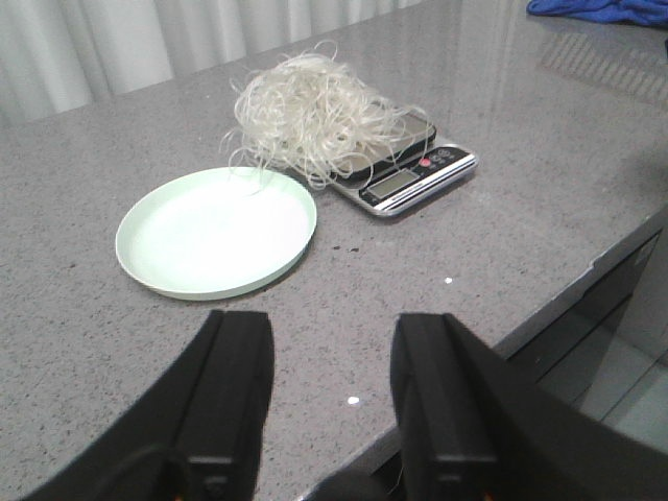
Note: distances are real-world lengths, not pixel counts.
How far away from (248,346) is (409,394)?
1.26 inches

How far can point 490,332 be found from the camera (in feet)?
1.275

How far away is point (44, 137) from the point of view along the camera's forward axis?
671 mm

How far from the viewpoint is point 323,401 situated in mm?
351

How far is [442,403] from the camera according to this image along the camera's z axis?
0.288 feet

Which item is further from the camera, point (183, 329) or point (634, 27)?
point (634, 27)

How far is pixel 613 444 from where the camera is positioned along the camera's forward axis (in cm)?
6.8

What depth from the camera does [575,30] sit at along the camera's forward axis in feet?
2.868

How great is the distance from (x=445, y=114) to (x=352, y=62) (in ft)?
0.742

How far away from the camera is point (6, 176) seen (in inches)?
23.59

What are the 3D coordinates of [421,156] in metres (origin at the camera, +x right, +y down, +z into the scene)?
(0.092, -0.076, 0.548)

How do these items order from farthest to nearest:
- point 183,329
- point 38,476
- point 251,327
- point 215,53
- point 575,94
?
1. point 215,53
2. point 575,94
3. point 183,329
4. point 38,476
5. point 251,327

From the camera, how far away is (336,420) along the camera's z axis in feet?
1.115

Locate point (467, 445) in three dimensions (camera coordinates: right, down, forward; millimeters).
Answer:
(21, 34, 80)

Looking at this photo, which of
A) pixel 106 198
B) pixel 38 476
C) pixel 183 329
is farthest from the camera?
pixel 106 198

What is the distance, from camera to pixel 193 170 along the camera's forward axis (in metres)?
0.587

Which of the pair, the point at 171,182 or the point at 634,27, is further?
the point at 634,27

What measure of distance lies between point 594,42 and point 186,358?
3.002ft

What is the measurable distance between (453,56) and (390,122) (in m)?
0.304

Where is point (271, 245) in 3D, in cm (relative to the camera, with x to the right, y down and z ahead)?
(-5.8, 1.7, 47.0)

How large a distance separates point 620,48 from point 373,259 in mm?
618

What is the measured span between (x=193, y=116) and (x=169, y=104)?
0.056m

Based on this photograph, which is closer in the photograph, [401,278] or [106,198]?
[401,278]
